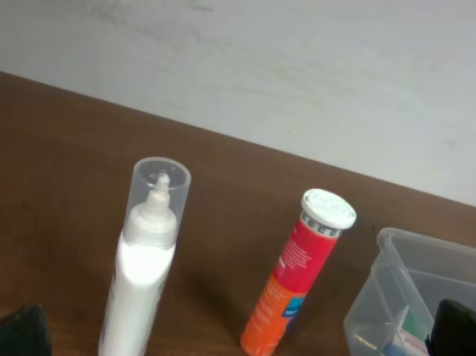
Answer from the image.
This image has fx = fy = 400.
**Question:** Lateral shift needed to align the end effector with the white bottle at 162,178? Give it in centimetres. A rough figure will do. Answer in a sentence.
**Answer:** Seen from the wrist camera, the white bottle at 162,178 is offset from the fingertips by 4 centimetres to the left.

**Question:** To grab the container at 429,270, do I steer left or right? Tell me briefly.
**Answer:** The container at 429,270 is positioned to the gripper's right.

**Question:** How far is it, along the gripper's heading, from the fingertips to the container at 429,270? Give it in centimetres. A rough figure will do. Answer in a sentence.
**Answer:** Moving straight along its axis, the tool tip reaches the level of the container at 429,270 after 19 centimetres.

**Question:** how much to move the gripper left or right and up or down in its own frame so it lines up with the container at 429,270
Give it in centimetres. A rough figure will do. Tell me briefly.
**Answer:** You'd move 15 centimetres to the right and 14 centimetres down.

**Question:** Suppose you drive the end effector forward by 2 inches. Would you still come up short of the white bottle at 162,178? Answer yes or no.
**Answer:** Yes

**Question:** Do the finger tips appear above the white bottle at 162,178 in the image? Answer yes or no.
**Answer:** No.

